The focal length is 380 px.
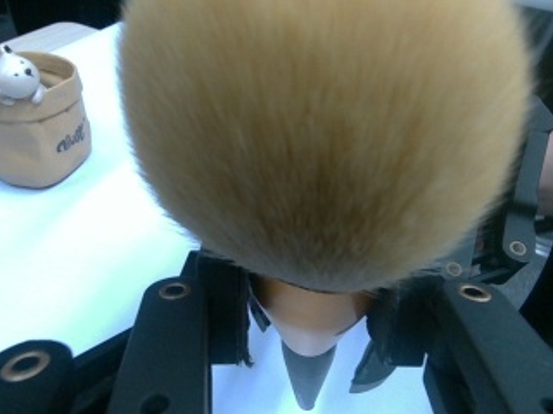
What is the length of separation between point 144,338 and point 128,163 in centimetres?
29.9

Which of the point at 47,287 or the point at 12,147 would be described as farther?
the point at 12,147

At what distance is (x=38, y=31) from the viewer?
503 millimetres

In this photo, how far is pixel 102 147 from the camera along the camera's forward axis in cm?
34.2

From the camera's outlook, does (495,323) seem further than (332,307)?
No

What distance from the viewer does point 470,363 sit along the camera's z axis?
6.1cm

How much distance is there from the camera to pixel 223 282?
0.271ft

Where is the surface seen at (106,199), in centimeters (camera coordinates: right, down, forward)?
(-13.8, -0.6, 29.9)

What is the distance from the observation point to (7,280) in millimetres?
236

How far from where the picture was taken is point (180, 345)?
6.0cm

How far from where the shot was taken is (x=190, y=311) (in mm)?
70

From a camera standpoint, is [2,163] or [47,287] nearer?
[47,287]

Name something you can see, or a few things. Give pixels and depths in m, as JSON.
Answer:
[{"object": "small tan pouch", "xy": [31, 121], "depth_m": 0.258}]

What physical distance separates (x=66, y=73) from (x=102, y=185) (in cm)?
9.4

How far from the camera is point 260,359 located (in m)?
0.230

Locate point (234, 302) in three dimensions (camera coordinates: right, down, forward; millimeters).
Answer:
(-9, 21, 83)

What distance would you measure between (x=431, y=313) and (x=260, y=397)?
0.545 feet

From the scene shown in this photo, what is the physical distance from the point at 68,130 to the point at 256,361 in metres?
0.222
